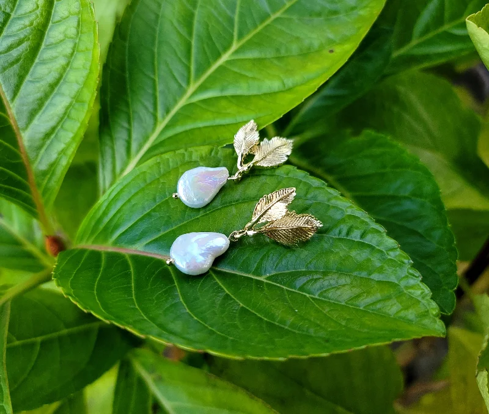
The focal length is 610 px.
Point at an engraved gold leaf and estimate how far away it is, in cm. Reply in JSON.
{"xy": [291, 228], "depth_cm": 16.4}
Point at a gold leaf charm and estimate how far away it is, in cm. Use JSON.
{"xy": [279, 220], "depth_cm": 16.6}
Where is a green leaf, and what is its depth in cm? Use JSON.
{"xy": [250, 272], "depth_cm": 16.3}
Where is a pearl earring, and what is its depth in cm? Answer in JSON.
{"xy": [264, 215], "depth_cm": 16.9}
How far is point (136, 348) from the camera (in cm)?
20.7
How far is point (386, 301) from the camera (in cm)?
14.8
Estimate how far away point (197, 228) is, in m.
0.175
